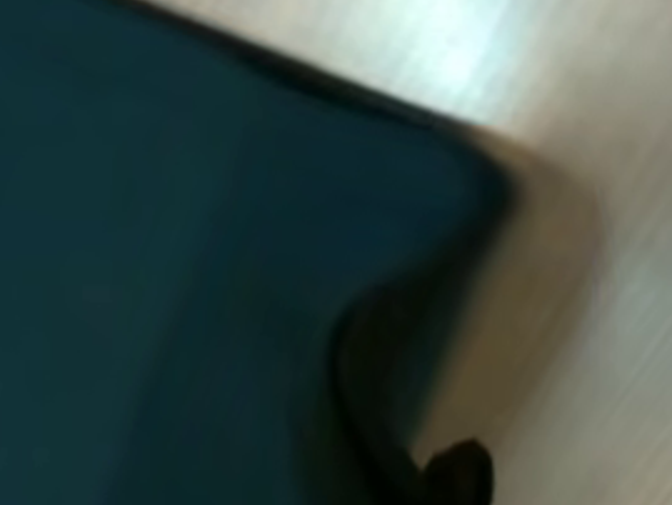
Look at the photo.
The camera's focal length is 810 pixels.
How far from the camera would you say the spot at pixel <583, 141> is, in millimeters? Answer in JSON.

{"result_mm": 163}

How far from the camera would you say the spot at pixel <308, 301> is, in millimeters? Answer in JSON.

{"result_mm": 193}

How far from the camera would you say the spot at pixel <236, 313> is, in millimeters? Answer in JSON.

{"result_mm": 198}

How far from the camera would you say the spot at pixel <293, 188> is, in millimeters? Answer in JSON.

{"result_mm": 187}

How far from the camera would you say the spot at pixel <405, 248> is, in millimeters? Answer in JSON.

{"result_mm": 183}

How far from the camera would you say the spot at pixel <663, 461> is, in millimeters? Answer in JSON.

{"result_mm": 181}

